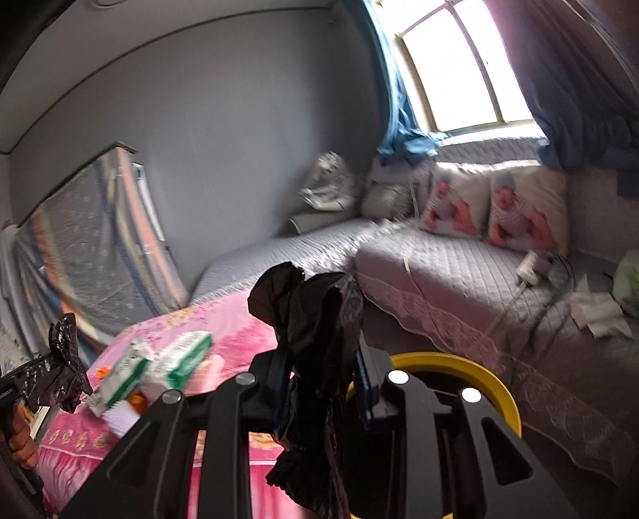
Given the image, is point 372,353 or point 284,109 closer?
point 372,353

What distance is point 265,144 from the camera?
191.7 centimetres

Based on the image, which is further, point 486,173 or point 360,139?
point 360,139

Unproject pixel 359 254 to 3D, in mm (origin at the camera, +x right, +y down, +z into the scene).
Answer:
(202, -86, 1247)

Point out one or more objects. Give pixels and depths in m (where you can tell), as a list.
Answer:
- bin [471,367]: 0.273 m
- white charger [533,267]

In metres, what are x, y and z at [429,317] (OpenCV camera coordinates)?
(0.380, 0.159, 0.784)

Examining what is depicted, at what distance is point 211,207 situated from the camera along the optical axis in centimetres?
191.2

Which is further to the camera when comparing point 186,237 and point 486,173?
point 186,237

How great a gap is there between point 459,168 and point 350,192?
109.3 centimetres

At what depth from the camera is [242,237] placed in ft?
6.788

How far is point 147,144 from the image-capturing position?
1549mm

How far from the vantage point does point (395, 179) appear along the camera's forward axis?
1.653 meters

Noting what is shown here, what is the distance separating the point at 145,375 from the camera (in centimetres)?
29.1

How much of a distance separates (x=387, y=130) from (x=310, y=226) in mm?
978

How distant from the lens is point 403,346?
3.418 ft

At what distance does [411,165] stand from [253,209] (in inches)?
52.89

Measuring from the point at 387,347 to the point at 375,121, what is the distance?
218.8 centimetres

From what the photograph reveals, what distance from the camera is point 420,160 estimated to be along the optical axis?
1467 millimetres
